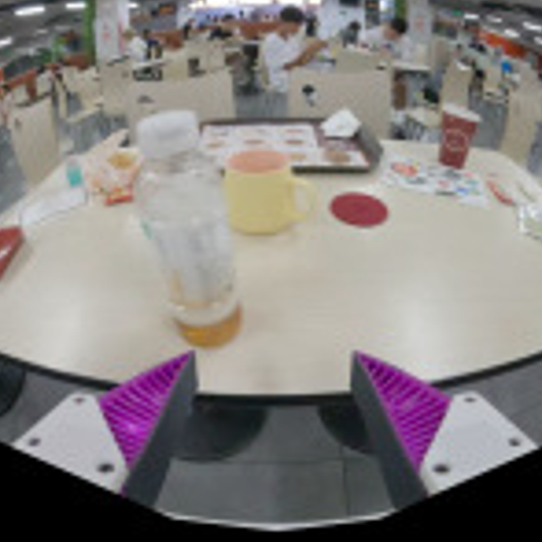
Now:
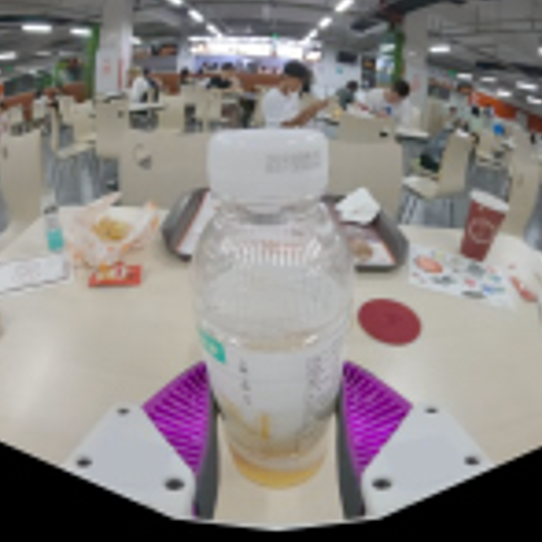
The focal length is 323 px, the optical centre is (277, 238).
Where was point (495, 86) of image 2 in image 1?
[503, 26]
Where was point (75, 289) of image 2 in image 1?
[94, 209]
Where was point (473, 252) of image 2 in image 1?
[451, 160]
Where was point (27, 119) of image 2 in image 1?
[32, 96]
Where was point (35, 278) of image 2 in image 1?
[59, 208]
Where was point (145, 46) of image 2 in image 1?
[143, 8]
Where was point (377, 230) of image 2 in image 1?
[358, 142]
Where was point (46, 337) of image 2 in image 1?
[69, 246]
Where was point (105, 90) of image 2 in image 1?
[107, 55]
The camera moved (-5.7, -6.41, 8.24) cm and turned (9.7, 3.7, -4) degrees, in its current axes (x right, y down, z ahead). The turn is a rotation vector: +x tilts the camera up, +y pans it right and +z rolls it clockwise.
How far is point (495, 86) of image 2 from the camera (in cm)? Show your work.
In image 1: (503, 26)
Lens distortion: too large to triangulate
Depth: about 578.1 cm
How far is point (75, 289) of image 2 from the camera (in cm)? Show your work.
In image 1: (94, 209)
Lens distortion: too large to triangulate
Depth: about 39.6 cm
